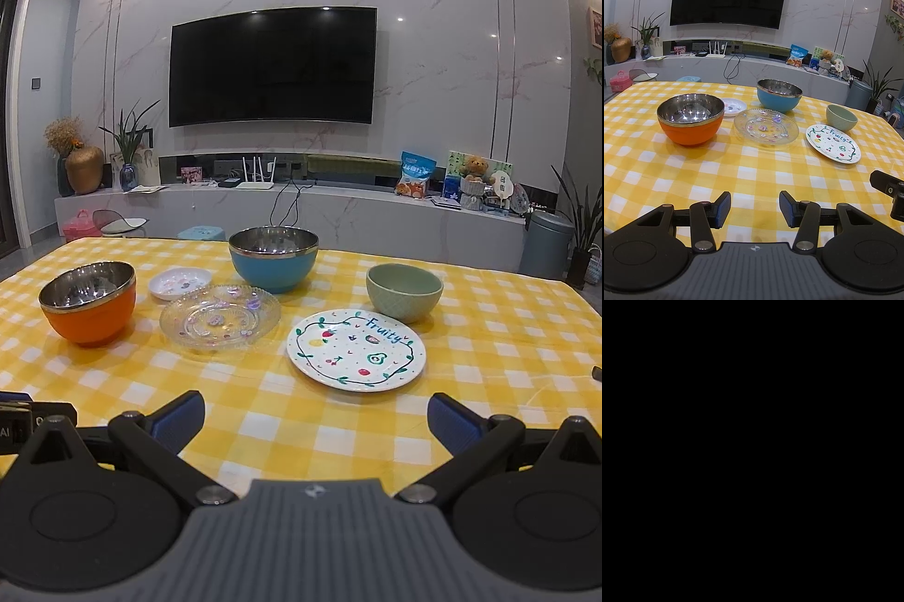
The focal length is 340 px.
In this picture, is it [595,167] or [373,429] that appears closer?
[373,429]

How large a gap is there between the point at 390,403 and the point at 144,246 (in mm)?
596

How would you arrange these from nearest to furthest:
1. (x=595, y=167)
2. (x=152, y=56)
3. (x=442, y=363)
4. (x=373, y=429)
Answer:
(x=373, y=429) < (x=442, y=363) < (x=595, y=167) < (x=152, y=56)

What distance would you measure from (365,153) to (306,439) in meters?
1.816

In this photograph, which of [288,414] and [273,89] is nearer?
[288,414]

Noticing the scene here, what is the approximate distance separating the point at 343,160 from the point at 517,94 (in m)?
1.106

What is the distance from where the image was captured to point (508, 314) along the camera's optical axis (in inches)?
17.47

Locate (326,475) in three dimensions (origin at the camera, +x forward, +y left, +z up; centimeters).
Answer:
(22.9, -1.7, -12.7)

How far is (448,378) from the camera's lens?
325mm

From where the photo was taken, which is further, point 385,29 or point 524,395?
point 385,29

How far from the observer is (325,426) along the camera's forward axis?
0.897 feet

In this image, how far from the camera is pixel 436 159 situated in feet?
5.581

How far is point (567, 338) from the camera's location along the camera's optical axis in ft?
1.273

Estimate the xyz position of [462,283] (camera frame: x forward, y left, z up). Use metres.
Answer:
(0.536, -0.268, 0.030)

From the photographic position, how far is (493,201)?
1.608m

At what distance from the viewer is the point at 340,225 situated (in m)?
1.740

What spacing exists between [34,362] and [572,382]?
635 millimetres

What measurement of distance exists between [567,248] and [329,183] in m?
1.332

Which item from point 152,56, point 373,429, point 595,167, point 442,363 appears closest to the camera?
point 373,429

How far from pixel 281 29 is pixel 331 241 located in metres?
1.235

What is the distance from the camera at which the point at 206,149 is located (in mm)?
1945

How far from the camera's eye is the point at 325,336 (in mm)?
383
